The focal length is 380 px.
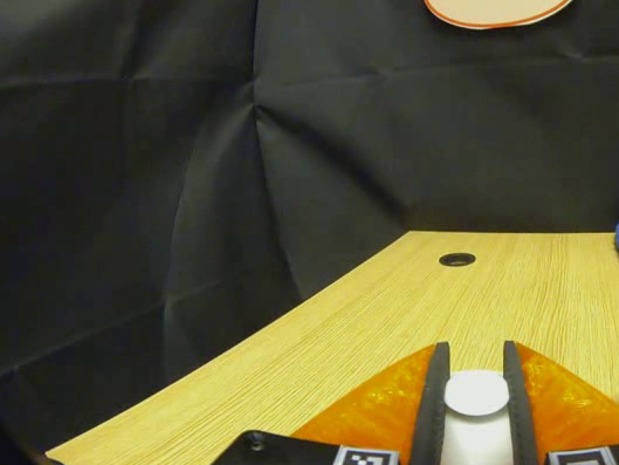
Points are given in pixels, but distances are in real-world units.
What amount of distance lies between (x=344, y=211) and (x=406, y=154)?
185mm

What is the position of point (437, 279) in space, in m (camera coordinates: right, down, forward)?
(0.172, 0.075, 0.492)

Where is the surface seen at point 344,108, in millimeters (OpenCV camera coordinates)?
(53, -254, 654)

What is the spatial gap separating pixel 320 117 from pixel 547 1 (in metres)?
0.462

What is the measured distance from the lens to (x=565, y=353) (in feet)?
0.847

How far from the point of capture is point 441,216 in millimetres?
657

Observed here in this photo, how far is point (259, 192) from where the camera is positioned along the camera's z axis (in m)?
0.739

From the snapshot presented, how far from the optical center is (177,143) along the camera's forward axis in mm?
570

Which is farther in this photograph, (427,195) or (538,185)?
(427,195)

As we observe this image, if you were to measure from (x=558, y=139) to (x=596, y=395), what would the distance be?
54.0cm

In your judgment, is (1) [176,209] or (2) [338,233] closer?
(1) [176,209]

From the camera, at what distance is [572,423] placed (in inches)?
2.83

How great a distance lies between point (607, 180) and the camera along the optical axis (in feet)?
1.454

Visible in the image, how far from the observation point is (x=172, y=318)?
0.565 metres

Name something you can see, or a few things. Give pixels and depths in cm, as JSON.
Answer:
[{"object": "table", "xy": [538, 293], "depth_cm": 38.0}, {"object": "lid", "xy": [476, 394], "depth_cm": 10.3}]

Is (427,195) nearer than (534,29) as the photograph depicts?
No

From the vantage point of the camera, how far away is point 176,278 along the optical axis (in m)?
0.577

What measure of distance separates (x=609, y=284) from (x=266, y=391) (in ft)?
1.347
